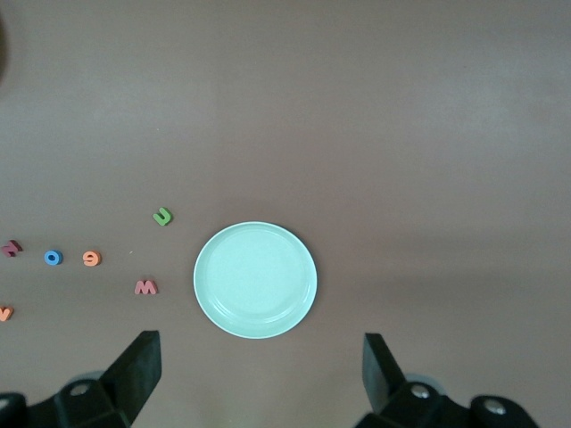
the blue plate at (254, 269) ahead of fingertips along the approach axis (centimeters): 40.2
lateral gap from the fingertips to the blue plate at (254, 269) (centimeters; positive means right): -4.0
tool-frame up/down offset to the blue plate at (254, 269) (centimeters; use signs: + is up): -7.7
